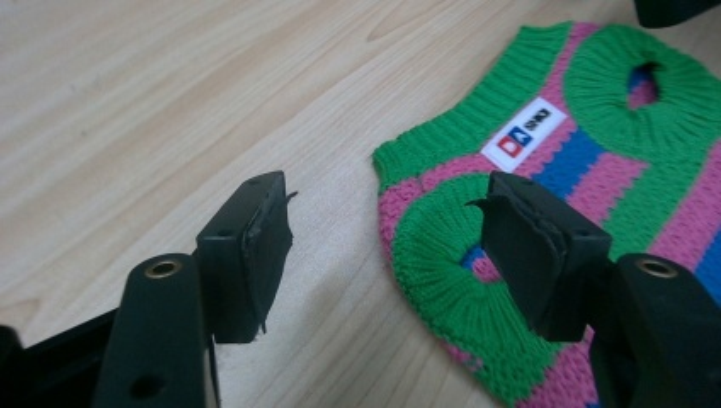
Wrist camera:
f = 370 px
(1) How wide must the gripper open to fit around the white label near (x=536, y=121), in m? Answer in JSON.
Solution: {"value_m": 0.015}
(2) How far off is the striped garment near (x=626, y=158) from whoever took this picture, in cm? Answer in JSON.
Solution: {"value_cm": 14.1}
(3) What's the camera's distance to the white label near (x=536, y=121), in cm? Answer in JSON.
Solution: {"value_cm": 14.8}
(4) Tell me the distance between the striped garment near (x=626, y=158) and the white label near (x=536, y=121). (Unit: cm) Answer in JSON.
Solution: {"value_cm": 3.6}
